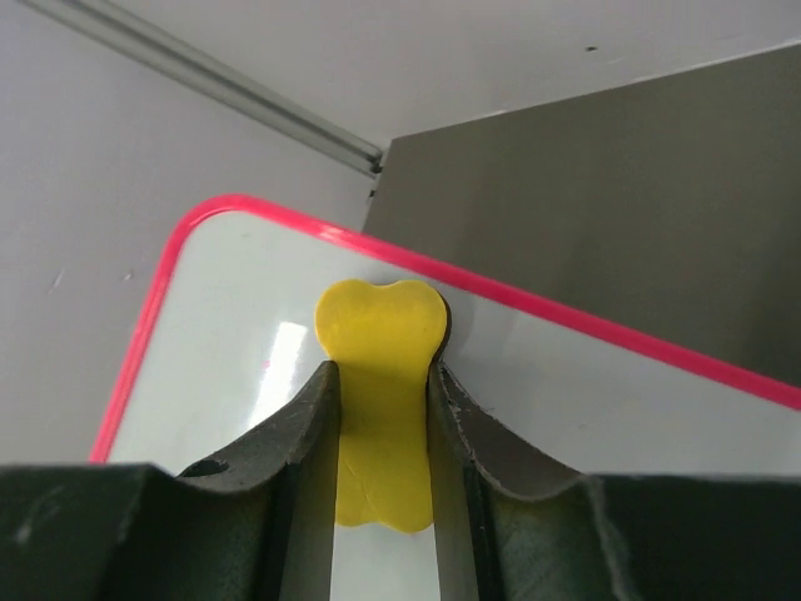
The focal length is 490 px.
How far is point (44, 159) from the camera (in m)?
0.446
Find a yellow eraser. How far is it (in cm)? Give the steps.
Pixel: (378, 328)
Edges: (377, 522), (382, 285)
Apparent span = √((382 − 377)² + (522 − 285)²) = 237 px
Actual span ≈ 7.0 cm
Depth = focal length × actual span / apparent span = 490 × 7.0 / 237 = 14.5 cm
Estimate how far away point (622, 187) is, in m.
0.291
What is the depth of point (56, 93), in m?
0.442
